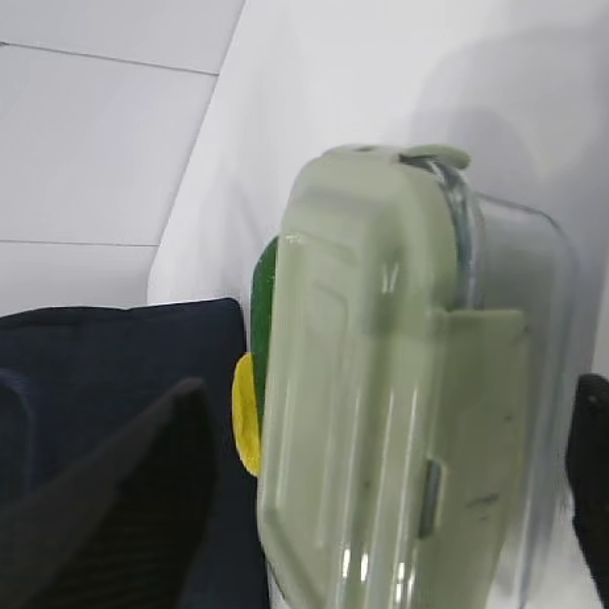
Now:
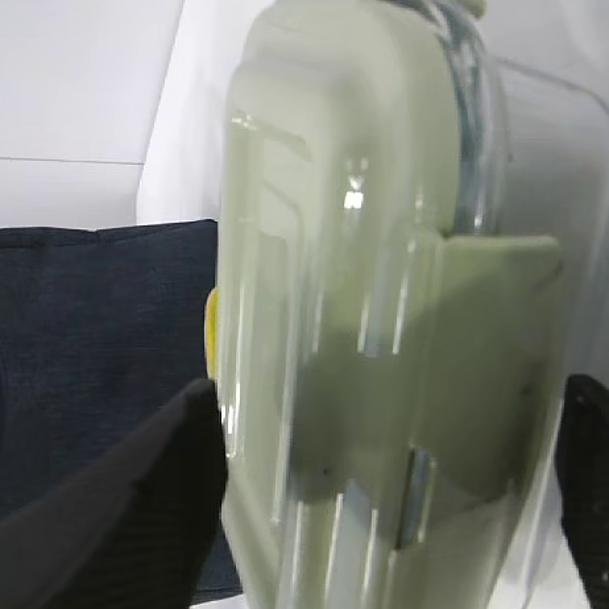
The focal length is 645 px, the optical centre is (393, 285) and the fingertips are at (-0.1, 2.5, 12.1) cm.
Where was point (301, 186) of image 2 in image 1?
[347, 283]
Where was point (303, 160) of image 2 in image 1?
[349, 265]
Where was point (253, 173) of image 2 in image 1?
[303, 275]
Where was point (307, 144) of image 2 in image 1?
[354, 254]
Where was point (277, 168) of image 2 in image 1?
[325, 272]
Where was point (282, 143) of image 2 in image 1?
[330, 254]
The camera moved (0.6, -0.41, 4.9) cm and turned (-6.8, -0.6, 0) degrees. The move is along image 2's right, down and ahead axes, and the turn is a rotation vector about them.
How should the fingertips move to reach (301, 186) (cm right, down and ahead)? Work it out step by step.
Match in image 1: (347, 283)
Lens distortion: small
Corrected for the turn = (347, 283) rotated by (6.8, 0.6, 0) degrees = (353, 206)
Parallax in x = 353 - 301 = 52 px
Pixels from centre = 353 - 393 = -40 px
Depth = (focal length * move right - pixels from centre * move ahead) / parallax = (645 * 0.6 - (-40) * 4.9) / 52 = (387 - (-196)) / 52 = 583 / 52 = 11.2 cm
Right of the camera = (x - centre x) * depth / focal length = (301 - 393) * 11.2 / 645 = -1.6 cm
Down from the camera = (y - centre y) * depth / focal length = (186 - 285) * 11.2 / 645 = -1.7 cm
From the fingertips = (right, down, depth) - fingertips = (-1.6, -1.7, 11.2) - (-0.1, 2.5, 12.1) = (-1.5, -4.2, -0.9) cm
Is that point where the fingertips would close? no
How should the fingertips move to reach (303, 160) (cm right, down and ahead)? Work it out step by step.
Match in image 1: (349, 265)
Lens distortion: small
Corrected for the turn = (349, 265) rotated by (6.8, 0.6, 0) degrees = (355, 188)
Parallax in x = 355 - 303 = 52 px
Pixels from centre = 355 - 393 = -38 px
Depth = (focal length * move right - pixels from centre * move ahead) / parallax = (645 * 0.6 - (-38) * 4.9) / 52 = (387 - (-186.2)) / 52 = 573.2 / 52 = 11.0 cm
Right of the camera = (x - centre x) * depth / focal length = (303 - 393) * 11.0 / 645 = -1.5 cm
Down from the camera = (y - centre y) * depth / focal length = (160 - 285) * 11.0 / 645 = -2.1 cm
From the fingertips = (right, down, depth) - fingertips = (-1.5, -2.1, 11.0) - (-0.1, 2.5, 12.1) = (-1.4, -4.6, -1.1) cm
Is that point where the fingertips would close? no
